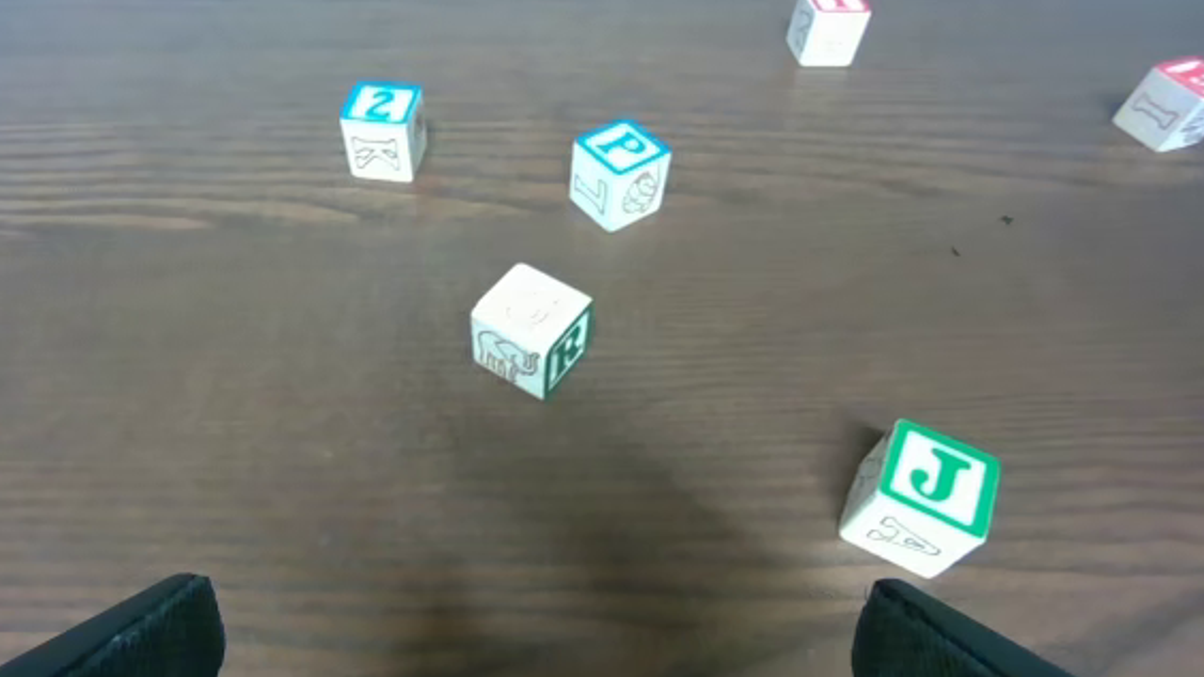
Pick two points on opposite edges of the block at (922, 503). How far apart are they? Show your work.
Real span ≈ 4.1 cm
Edge pixels: (897, 563), (951, 437)
Span in pixels = sqrt((951 - 897)^2 + (563 - 437)^2) = 137 px
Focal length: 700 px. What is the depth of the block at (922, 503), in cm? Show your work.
Distance from the camera = focal length * real span / span in pixels = 700 * 4.1 / 137 = 20.9 cm
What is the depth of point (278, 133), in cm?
33.2
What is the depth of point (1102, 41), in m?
0.406
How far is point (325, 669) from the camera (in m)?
0.191
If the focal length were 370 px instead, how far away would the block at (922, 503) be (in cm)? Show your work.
Distance from the camera = focal length * real span / span in pixels = 370 * 4.1 / 137 = 11.1 cm
